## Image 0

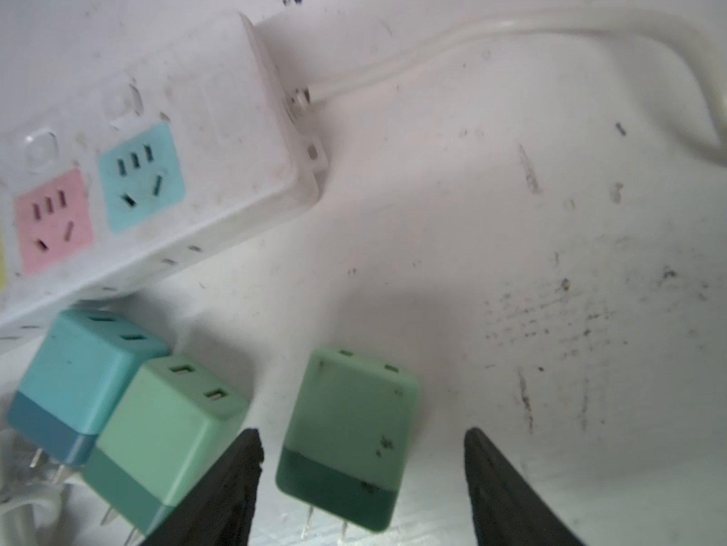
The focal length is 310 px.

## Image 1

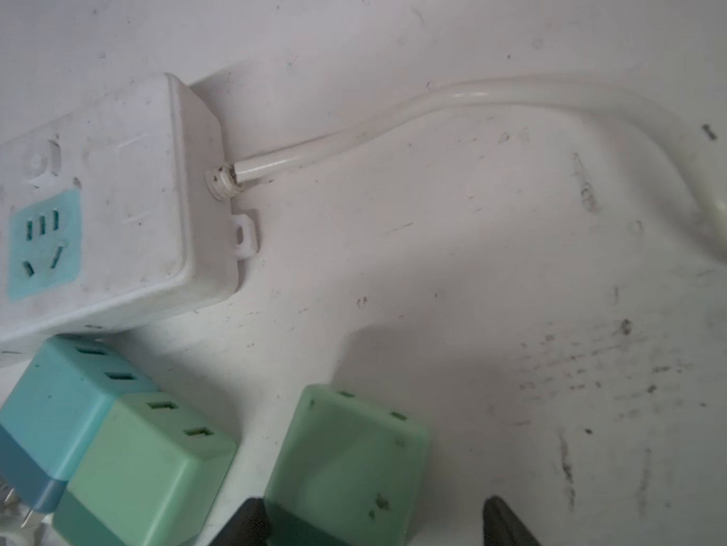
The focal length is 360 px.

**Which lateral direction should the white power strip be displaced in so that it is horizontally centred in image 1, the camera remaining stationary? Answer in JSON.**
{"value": "right"}

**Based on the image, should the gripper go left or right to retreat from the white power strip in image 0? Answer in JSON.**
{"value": "right"}

